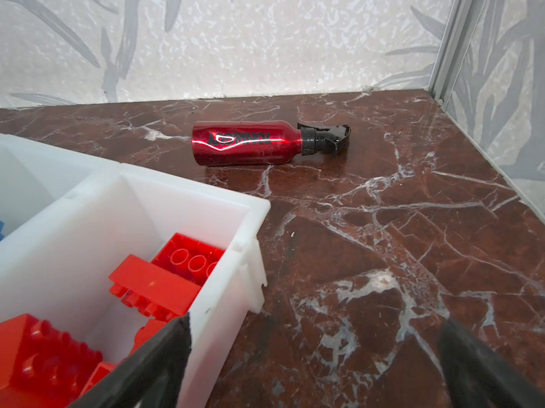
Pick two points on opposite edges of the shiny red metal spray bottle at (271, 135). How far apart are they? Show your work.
Real span ≈ 4.5 cm
Opposite edges: (271, 121), (271, 163)
Span in pixels = 163 − 121 = 42 px
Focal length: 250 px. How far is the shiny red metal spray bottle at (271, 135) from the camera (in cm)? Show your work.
Distance from the camera = focal length × real span ÷ span in pixels = 250 × 4.5 ÷ 42 = 26.8 cm
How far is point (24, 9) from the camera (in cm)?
37.3
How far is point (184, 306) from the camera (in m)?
0.159
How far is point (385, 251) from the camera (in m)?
0.226
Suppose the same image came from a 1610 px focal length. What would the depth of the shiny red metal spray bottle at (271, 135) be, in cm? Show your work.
Distance from the camera = focal length × real span ÷ span in pixels = 1610 × 4.5 ÷ 42 = 172.5 cm
